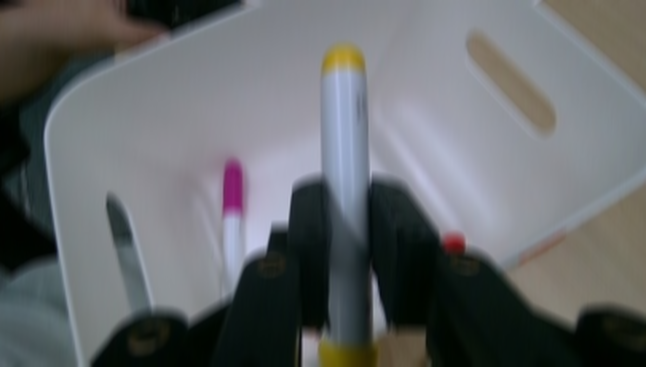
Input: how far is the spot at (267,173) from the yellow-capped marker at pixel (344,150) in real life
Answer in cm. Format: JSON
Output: {"estimate_cm": 21.0}
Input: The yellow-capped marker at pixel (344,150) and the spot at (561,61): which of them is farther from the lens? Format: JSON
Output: {"estimate": "spot at (561,61)"}
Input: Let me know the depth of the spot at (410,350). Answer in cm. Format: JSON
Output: {"estimate_cm": 24.9}
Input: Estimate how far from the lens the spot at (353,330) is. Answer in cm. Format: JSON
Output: {"estimate_cm": 9.2}
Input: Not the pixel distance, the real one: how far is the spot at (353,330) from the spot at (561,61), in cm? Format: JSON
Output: {"estimate_cm": 17.6}
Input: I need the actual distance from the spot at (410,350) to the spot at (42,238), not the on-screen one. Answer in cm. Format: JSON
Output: {"estimate_cm": 44.4}
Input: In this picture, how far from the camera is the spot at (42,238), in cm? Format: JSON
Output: {"estimate_cm": 41.7}
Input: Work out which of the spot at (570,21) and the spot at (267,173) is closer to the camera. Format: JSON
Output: {"estimate": "spot at (267,173)"}
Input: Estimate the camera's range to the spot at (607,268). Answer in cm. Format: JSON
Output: {"estimate_cm": 26.6}
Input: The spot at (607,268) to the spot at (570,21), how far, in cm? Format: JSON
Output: {"estimate_cm": 26.5}
